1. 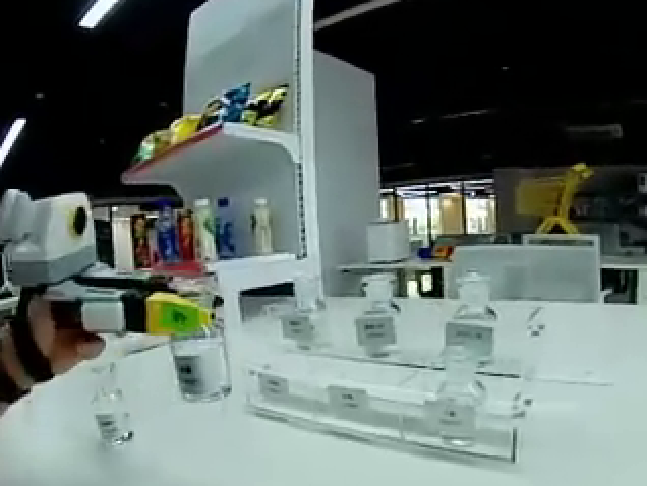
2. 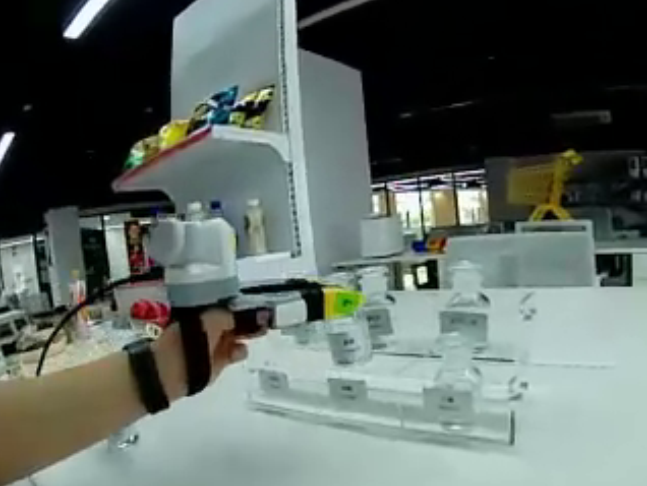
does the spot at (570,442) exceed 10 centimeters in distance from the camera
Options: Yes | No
Yes
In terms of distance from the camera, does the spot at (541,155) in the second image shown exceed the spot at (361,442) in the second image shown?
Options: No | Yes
Yes
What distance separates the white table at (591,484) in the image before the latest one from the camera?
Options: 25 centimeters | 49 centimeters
25 centimeters
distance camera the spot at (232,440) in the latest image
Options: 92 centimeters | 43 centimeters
43 centimeters
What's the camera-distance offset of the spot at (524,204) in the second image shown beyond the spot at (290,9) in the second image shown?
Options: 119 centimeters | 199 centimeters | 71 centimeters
119 centimeters
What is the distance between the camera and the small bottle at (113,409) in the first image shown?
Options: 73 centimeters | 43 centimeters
43 centimeters
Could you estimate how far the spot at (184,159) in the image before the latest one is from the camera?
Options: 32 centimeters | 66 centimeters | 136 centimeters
136 centimeters
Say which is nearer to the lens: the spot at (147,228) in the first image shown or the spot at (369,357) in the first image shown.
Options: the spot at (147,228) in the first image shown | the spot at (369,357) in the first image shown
the spot at (369,357) in the first image shown
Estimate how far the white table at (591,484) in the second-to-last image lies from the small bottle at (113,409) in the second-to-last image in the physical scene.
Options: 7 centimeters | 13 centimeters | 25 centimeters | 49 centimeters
49 centimeters
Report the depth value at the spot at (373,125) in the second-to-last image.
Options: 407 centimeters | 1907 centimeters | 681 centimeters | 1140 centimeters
407 centimeters
